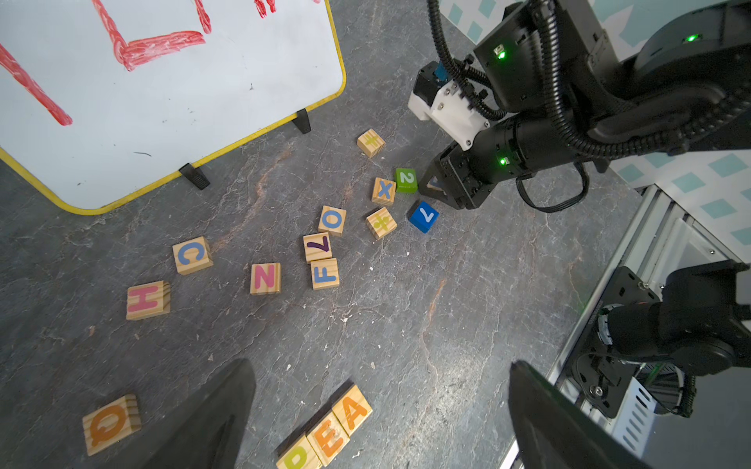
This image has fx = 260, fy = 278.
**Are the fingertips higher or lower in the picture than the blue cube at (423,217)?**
lower

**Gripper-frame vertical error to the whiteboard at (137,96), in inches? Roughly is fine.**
3 inches up

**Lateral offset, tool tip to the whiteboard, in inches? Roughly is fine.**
9 inches left

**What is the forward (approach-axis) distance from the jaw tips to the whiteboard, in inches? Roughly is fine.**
9 inches

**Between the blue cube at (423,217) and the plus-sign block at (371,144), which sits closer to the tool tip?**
the blue cube

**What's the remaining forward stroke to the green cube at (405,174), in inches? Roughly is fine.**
12 inches

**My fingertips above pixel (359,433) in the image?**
yes

